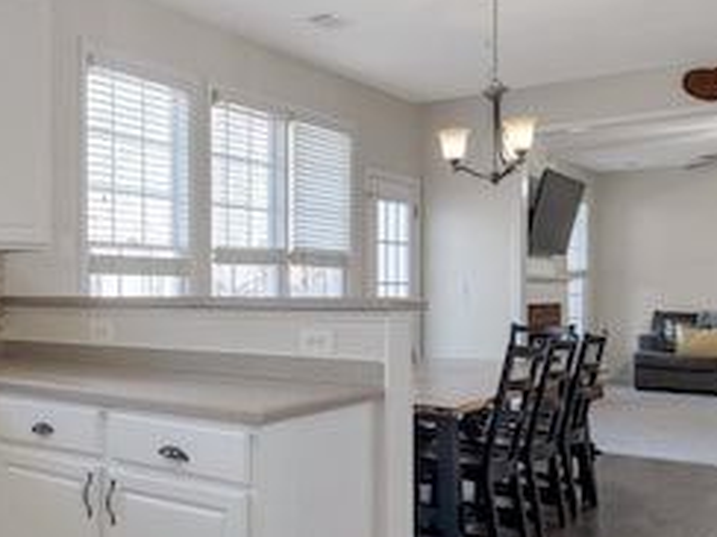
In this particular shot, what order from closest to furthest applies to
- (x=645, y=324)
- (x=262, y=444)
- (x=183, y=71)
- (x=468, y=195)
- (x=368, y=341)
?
(x=262, y=444) → (x=368, y=341) → (x=183, y=71) → (x=468, y=195) → (x=645, y=324)

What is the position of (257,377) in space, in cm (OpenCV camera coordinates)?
(-32, 34, 277)

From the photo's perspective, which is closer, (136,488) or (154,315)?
(136,488)

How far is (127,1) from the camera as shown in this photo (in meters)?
4.48

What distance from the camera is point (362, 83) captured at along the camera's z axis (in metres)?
6.78

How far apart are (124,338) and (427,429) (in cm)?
148

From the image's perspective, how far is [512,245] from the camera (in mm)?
7423

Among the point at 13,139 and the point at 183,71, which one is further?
the point at 183,71

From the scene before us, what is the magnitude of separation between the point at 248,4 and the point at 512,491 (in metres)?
2.82

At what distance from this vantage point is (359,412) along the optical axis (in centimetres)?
261

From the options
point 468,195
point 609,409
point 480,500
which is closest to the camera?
point 480,500

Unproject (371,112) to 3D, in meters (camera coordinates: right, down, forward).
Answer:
(0.05, -1.17, 6.93)

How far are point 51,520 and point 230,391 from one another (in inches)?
28.2

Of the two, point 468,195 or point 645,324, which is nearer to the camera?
point 468,195

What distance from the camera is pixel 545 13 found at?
17.4ft

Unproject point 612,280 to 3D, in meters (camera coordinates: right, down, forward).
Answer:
(2.97, 0.18, 12.05)

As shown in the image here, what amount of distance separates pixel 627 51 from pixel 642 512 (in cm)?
290

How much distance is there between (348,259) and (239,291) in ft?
4.50

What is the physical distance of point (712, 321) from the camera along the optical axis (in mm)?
11216

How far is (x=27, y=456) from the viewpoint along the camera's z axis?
259cm

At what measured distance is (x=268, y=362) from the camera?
9.07ft

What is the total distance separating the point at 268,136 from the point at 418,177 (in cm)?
221

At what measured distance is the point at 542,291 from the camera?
9913mm
